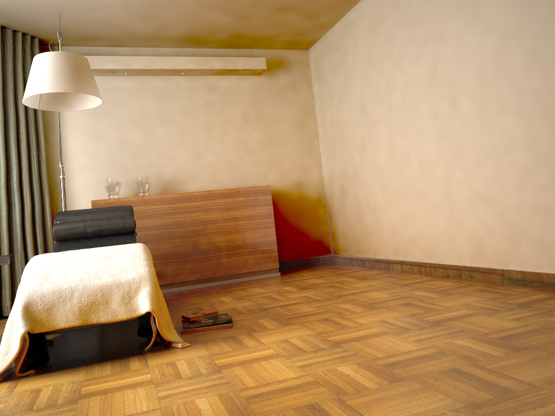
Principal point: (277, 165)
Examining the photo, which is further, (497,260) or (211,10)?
(211,10)

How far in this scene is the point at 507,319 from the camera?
2.17 m

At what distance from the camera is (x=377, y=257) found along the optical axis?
14.6 ft

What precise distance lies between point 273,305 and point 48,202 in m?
2.39

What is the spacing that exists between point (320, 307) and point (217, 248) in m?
1.79

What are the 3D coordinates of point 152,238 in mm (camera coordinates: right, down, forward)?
(-1132, 668, 4336)

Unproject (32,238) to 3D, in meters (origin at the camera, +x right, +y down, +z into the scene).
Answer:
(-2.09, 0.63, 4.09)

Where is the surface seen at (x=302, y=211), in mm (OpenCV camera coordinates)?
(280, 517, 5312)

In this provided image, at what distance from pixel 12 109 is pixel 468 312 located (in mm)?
3874

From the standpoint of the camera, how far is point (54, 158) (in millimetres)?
4575

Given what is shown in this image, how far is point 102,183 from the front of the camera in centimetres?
468

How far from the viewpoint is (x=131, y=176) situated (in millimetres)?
4777

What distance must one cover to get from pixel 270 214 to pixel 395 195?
127 cm

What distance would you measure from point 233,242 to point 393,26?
2.41 meters

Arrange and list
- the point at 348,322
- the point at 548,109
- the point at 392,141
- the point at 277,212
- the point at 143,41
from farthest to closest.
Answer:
the point at 277,212 → the point at 143,41 → the point at 392,141 → the point at 548,109 → the point at 348,322

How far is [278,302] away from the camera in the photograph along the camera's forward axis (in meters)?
3.25

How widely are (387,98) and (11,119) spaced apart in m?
3.24

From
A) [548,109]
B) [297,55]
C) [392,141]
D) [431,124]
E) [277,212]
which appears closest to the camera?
[548,109]

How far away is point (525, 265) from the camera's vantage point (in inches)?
112

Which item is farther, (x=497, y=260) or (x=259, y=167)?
(x=259, y=167)

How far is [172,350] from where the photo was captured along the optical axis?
2280 millimetres

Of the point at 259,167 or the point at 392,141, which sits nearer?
the point at 392,141

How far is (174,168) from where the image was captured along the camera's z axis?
4926 millimetres
